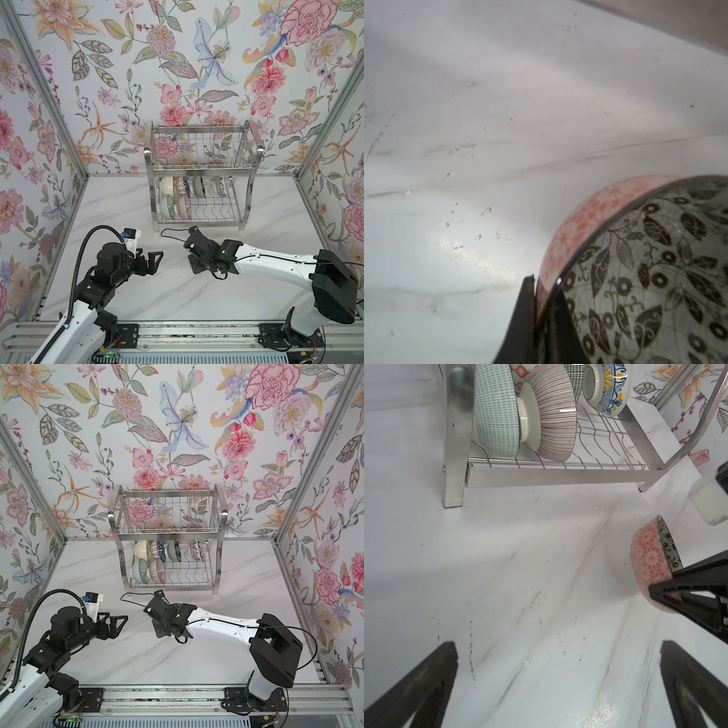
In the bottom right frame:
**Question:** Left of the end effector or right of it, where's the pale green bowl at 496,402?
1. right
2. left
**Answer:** 2

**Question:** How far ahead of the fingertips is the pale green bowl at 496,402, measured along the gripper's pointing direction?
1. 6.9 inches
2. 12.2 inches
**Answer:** 1

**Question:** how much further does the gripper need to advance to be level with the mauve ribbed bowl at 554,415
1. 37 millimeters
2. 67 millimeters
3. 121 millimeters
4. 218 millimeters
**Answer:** 4

